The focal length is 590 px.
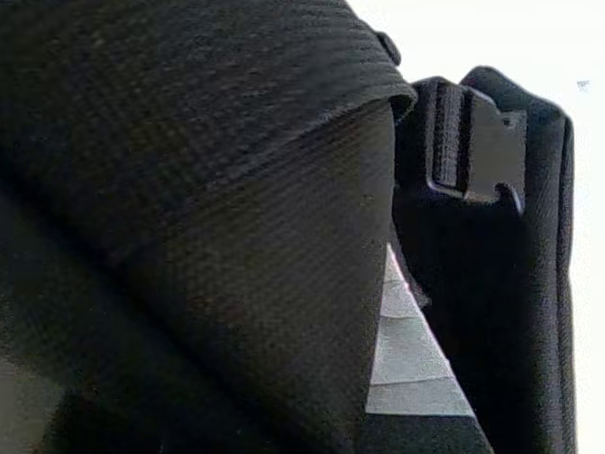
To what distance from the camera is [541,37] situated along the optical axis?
0.606m

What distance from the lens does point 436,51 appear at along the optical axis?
0.480 metres

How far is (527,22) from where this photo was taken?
1.912 feet

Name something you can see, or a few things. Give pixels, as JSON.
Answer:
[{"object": "black bag", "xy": [117, 189]}]

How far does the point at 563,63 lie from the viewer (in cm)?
66.0
